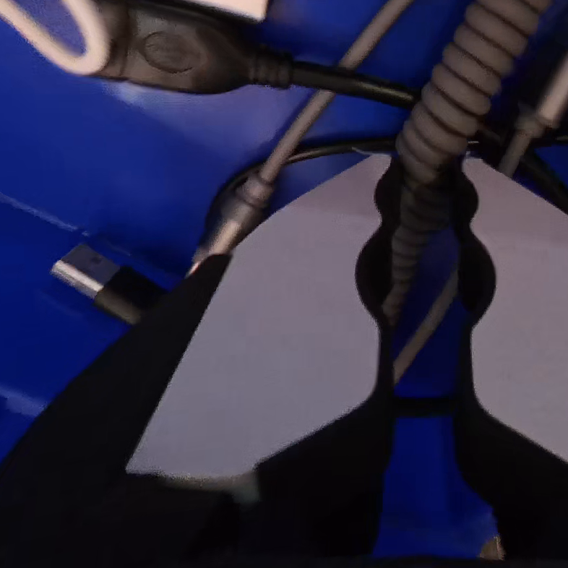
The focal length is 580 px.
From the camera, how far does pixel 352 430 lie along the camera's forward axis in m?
0.07

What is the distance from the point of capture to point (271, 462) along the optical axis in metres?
0.07

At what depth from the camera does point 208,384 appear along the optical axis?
8.0 cm

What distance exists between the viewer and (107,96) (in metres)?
0.15

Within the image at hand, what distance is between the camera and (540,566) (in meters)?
0.05

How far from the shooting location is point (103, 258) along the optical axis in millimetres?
173

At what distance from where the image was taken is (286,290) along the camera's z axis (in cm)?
9.1

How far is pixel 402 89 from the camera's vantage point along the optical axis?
13.0cm
